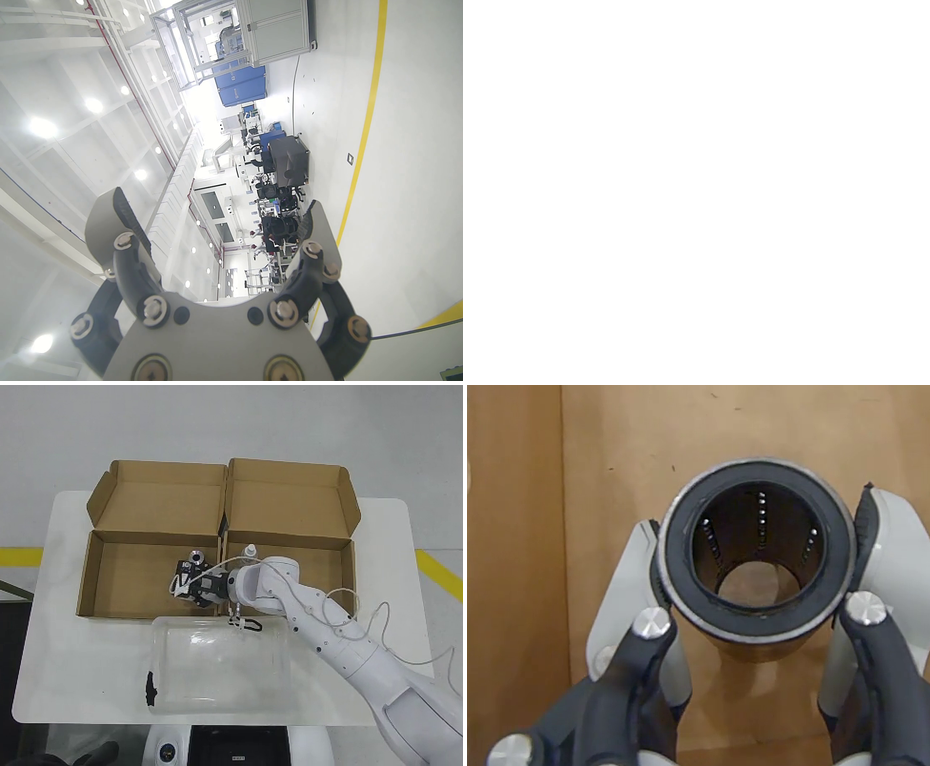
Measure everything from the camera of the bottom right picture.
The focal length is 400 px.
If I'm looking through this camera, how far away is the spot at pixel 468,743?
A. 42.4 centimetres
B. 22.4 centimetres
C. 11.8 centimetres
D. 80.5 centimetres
C
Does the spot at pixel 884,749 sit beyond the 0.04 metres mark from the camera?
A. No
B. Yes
B
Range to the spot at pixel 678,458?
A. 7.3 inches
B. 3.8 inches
A
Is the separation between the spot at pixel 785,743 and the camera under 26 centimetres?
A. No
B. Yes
B
